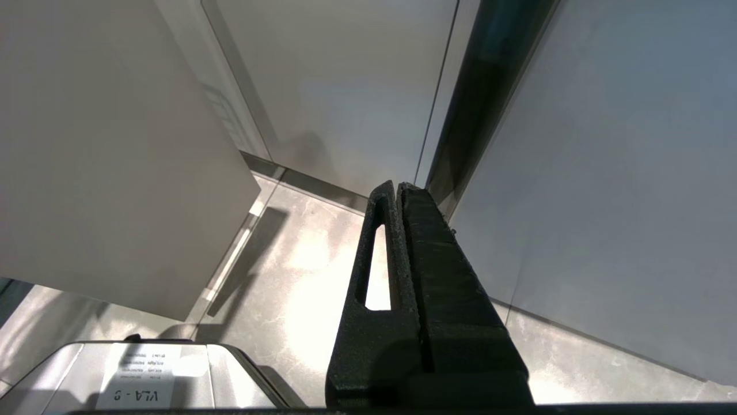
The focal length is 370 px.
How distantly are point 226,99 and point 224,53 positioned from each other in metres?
0.12

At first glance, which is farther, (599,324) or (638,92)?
(599,324)

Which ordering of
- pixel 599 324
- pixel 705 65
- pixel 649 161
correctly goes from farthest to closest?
pixel 599 324, pixel 649 161, pixel 705 65

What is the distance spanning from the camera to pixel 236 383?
51.7 cm

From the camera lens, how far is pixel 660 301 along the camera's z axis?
0.52 meters

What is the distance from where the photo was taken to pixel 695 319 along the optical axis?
527mm

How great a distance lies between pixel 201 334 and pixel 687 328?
88.3 centimetres

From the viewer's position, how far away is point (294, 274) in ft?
2.73

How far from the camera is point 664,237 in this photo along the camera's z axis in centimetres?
38.1

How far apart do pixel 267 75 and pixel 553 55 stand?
41.4cm

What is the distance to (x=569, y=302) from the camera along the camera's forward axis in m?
0.67

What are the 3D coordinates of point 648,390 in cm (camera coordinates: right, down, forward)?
(59.3, 38.6, 77.5)

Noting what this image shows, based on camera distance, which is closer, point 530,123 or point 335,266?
point 530,123

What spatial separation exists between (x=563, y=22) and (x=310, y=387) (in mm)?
752

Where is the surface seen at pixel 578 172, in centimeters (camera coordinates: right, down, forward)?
(19.7, -3.4, 34.5)

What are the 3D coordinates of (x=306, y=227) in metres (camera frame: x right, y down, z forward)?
(-0.149, 0.045, 0.872)

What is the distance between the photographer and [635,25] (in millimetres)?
216

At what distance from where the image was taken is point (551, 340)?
840mm

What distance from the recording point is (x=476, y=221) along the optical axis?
0.51 m

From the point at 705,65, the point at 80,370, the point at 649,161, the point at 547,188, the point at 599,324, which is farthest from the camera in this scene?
the point at 599,324

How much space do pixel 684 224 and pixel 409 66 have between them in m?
0.32

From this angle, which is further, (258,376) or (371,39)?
(258,376)

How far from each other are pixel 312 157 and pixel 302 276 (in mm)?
278
